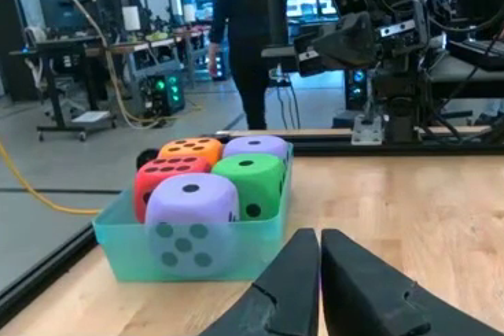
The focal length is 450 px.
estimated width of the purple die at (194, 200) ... 7.5 centimeters
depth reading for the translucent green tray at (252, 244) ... 40.2 centimeters
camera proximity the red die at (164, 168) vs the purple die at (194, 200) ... The purple die
